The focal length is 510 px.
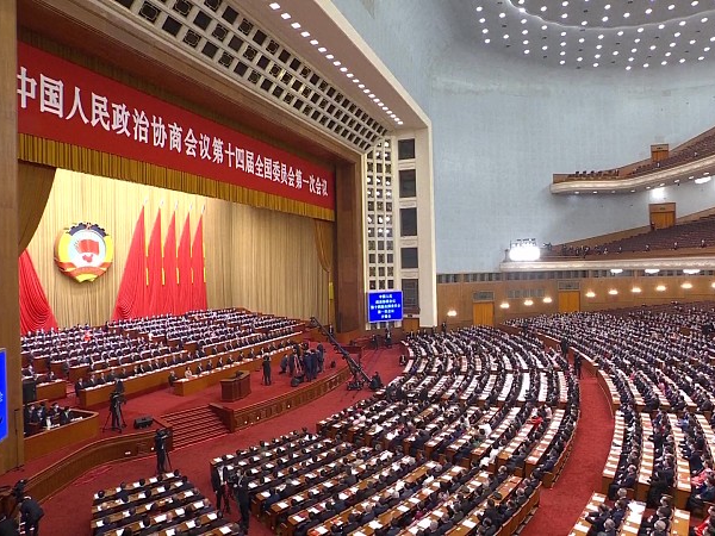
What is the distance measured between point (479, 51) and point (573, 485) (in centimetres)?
2380

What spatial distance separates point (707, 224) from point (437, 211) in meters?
12.7

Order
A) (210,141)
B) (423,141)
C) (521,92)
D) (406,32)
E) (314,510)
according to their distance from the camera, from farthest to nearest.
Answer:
(521,92)
(423,141)
(406,32)
(210,141)
(314,510)

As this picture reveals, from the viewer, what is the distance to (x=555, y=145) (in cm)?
2847

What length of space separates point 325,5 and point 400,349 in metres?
13.0

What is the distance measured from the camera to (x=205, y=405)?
11.9 metres

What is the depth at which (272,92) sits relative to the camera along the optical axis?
1493 centimetres

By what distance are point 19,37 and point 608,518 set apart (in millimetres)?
12010

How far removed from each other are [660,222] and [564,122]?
8025 millimetres

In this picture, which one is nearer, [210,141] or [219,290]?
[210,141]

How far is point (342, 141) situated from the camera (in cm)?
1997

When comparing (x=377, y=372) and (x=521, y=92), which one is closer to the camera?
(x=377, y=372)

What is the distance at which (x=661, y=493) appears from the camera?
21.3ft

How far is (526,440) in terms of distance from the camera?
28.2 feet

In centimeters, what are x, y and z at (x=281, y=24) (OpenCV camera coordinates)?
(-191, -623, 1330)

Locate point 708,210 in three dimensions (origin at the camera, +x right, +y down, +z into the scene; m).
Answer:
(19.46, -3.21, 27.12)

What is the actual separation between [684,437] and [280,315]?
19210 mm

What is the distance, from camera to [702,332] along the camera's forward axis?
17.5 meters

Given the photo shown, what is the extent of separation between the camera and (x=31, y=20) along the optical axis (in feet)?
31.8

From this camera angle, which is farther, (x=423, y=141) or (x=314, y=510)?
(x=423, y=141)

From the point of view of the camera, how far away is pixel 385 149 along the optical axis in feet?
77.7

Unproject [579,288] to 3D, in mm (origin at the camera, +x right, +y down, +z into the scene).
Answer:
(12581, 1179, 28185)

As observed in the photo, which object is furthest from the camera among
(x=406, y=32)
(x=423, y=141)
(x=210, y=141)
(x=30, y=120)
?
(x=423, y=141)
